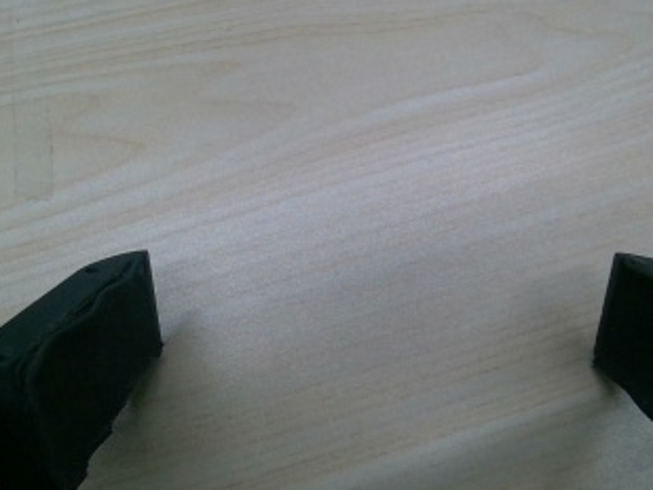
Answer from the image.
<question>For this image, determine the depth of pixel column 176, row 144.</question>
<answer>Pixel column 176, row 144 sits about 0.123m away.</answer>
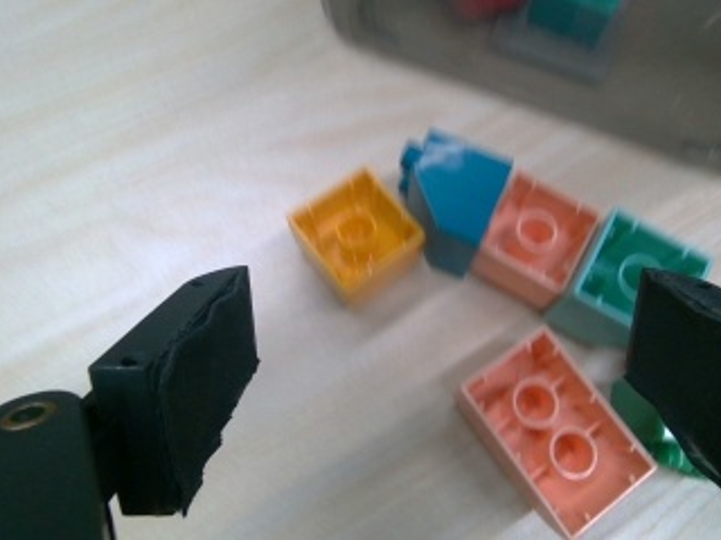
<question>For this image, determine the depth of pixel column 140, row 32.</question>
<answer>Pixel column 140, row 32 sits about 0.217m away.</answer>
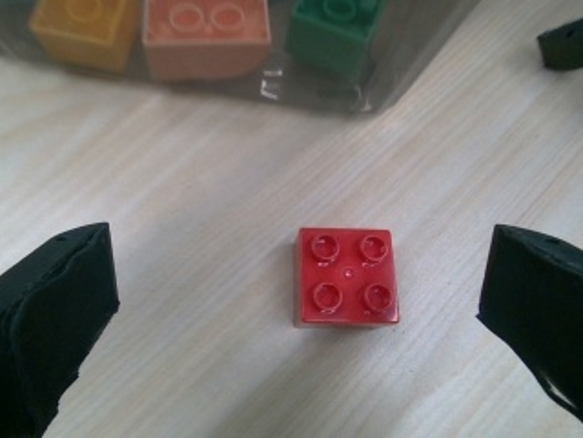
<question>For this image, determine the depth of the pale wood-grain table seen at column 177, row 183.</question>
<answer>The pale wood-grain table seen at column 177, row 183 sits about 0.157m away.</answer>
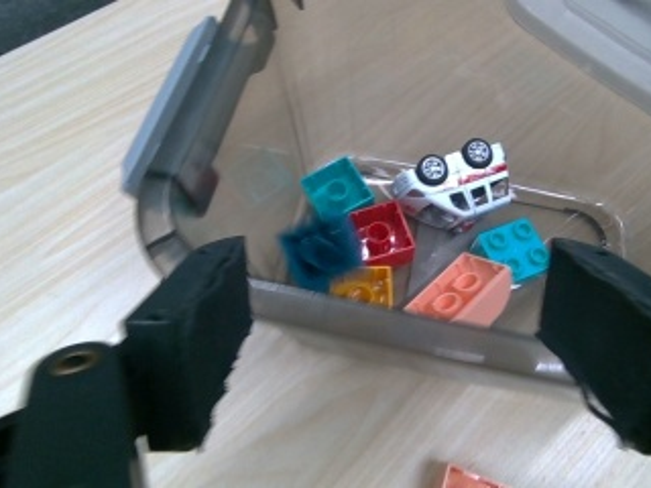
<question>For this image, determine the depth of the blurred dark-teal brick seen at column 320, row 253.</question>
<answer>The blurred dark-teal brick seen at column 320, row 253 sits about 0.233m away.</answer>
